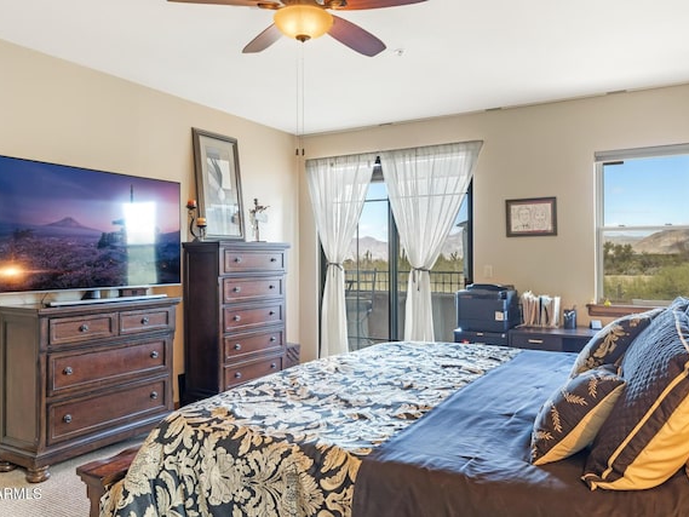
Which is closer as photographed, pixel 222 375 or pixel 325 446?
pixel 325 446

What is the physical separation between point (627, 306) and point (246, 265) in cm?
313

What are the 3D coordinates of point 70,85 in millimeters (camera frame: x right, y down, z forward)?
(-1907, -1207, 3634)

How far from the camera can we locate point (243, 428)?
1708mm

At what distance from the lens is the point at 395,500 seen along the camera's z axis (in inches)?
54.9

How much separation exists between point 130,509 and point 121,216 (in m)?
2.48

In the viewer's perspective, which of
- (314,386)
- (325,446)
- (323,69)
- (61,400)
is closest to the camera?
(325,446)

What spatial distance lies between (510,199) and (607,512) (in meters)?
3.77

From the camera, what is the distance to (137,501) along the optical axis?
1667 mm

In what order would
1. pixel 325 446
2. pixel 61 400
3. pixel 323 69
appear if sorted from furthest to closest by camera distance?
1. pixel 323 69
2. pixel 61 400
3. pixel 325 446

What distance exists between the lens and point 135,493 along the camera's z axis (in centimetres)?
167

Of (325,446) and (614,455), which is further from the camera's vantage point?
(325,446)

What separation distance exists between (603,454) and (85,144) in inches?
146

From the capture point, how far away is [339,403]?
2.03 m

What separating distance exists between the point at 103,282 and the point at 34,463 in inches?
46.0

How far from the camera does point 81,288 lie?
3418 mm

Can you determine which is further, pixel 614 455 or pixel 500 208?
pixel 500 208

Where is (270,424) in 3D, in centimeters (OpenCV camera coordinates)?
(-25, 55, 175)

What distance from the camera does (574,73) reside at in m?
3.86

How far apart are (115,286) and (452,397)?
2.56 meters

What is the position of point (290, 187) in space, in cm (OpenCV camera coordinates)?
(-60, -79, 574)

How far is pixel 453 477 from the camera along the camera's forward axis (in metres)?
1.38

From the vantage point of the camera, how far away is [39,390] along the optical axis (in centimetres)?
298
